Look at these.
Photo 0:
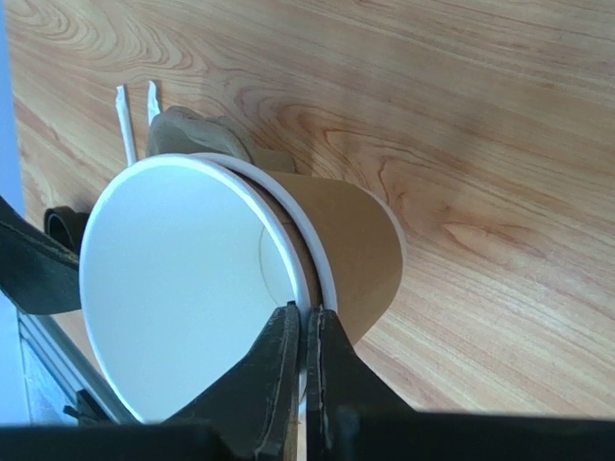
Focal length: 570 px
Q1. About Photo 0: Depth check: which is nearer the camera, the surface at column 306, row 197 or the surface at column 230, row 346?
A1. surface at column 306, row 197

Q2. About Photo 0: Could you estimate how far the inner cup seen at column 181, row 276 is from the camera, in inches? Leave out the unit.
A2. 7.8

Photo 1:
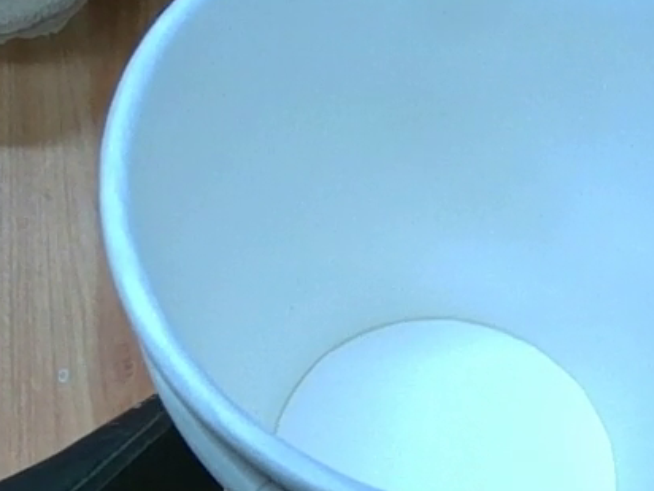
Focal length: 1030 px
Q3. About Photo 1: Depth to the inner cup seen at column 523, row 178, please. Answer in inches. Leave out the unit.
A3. 6.1

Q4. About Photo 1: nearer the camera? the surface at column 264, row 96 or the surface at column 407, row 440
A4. surface at column 264, row 96

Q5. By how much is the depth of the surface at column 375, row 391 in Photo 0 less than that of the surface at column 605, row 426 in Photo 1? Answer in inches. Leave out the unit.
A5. 2.9

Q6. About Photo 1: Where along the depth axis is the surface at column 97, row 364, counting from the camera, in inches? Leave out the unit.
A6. 10.7

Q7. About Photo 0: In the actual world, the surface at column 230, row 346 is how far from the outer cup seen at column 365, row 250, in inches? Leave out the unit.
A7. 2.4

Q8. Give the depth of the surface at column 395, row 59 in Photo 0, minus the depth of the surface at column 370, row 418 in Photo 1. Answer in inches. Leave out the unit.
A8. 4.0

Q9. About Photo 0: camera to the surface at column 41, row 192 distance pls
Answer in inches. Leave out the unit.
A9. 25.2

